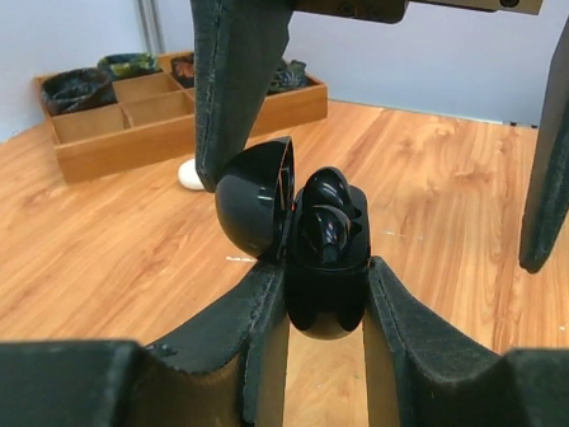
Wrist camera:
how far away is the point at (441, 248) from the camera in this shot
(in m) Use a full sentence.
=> The camera sees the point at (441, 248) at a depth of 0.452 meters.
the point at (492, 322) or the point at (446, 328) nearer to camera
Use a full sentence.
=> Depth-wise, of the point at (492, 322) and the point at (446, 328), the nearer is the point at (446, 328).
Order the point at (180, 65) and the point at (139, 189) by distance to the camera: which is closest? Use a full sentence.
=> Between the point at (180, 65) and the point at (139, 189), the one closer to the camera is the point at (139, 189).
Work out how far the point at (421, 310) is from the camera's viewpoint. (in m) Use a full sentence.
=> The photo places the point at (421, 310) at a depth of 0.095 meters.
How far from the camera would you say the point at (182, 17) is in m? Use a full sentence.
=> Judging by eye, the point at (182, 17) is 0.894 meters from the camera.
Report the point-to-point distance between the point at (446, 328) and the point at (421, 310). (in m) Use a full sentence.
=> A straight line from the point at (446, 328) to the point at (421, 310) would be 0.009 meters long.
